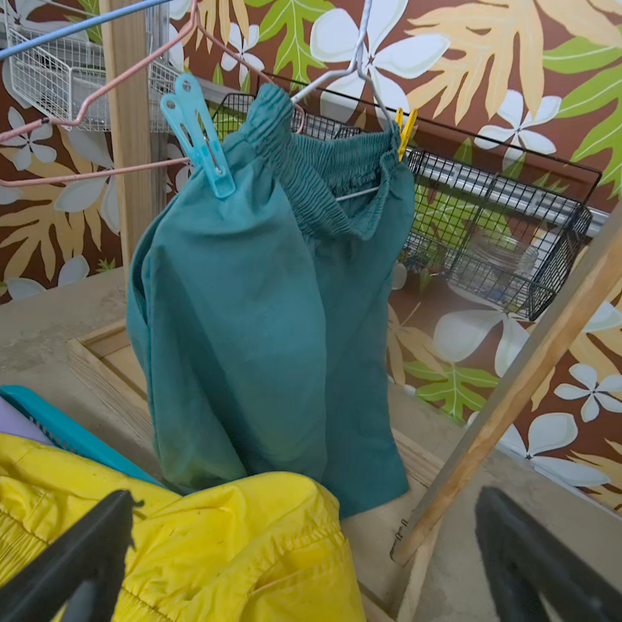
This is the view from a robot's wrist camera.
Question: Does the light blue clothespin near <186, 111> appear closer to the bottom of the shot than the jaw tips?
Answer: No.

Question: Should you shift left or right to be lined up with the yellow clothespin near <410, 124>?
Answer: From what I can see, right.

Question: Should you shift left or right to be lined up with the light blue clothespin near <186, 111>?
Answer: From what I can see, left.

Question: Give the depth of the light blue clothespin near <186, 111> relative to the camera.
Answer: Looks like 6.8in.

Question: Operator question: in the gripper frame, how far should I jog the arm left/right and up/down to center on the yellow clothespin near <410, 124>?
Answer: Move the gripper 4.8in right and 3.4in up.

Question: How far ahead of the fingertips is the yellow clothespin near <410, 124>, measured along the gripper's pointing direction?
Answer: It's 15.7in.

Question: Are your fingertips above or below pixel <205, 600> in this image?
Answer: In the image, the fingertips are above pixel <205, 600>.

